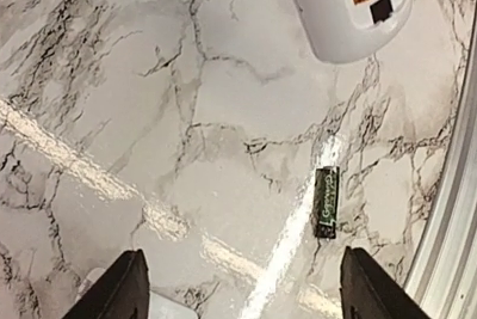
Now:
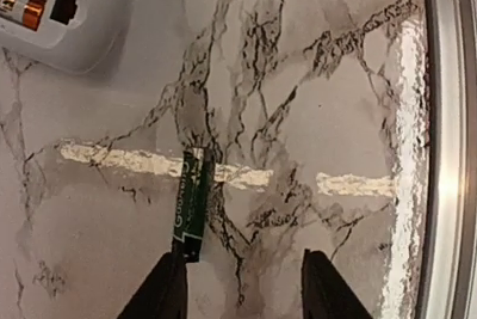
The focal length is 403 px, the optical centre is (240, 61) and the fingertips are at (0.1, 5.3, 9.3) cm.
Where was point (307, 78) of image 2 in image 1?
[385, 157]
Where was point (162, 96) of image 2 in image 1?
[309, 129]
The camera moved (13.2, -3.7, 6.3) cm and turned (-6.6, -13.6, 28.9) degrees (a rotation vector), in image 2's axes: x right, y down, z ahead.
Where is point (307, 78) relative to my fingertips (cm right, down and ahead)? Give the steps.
Same point in image 1: (385, 157)
Lens distortion: too large to triangulate
Depth ~ 15.1 cm
Right of the camera = (x - centre x) * depth / focal length = (307 - 240) * 15.1 / 403 = 2.5 cm
Down from the camera = (y - centre y) * depth / focal length = (78 - 61) * 15.1 / 403 = 0.6 cm
From the fingertips = (right, down, depth) - fingertips = (2.5, 0.6, 15.1) - (0.1, 5.3, 9.3) = (2.4, -4.7, 5.8) cm
Between the fingers? no
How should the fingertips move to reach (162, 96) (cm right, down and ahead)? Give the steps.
Same point in image 1: (309, 129)
Lens distortion: small
Without the rotation = (309, 129) rotated by (6.6, 13.6, -28.9) degrees = (424, 18)
Shift in x = 424 - 162 = 262 px
Pixels from centre = 424 - 240 = 184 px
Depth = (focal length * move right - pixels from centre * move ahead) / shift = (403 * 13.2 - 184 * 6.3) / 262 = (5319.6 - 1159.2) / 262 = 4160.4 / 262 = 15.9 cm
Right of the camera = (x - centre x) * depth / focal length = (162 - 240) * 15.9 / 403 = -3.1 cm
Down from the camera = (y - centre y) * depth / focal length = (96 - 61) * 15.9 / 403 = 1.4 cm
From the fingertips = (right, down, depth) - fingertips = (-3.1, 1.4, 15.9) - (0.1, 5.3, 9.3) = (-3.2, -3.9, 6.6) cm
Between the fingers? no
